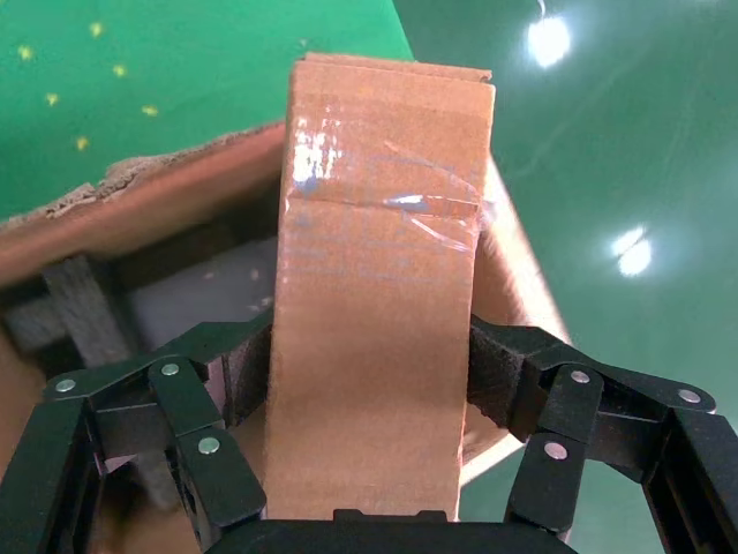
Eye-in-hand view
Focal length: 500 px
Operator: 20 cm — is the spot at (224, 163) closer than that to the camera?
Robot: Nope
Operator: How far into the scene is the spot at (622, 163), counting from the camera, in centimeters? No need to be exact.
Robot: About 73 cm
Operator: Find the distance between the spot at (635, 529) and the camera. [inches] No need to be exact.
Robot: About 29 in
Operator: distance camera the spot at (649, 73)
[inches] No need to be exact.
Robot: About 29 in
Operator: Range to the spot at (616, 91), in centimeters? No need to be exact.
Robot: About 72 cm
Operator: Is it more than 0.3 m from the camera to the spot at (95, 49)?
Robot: Yep
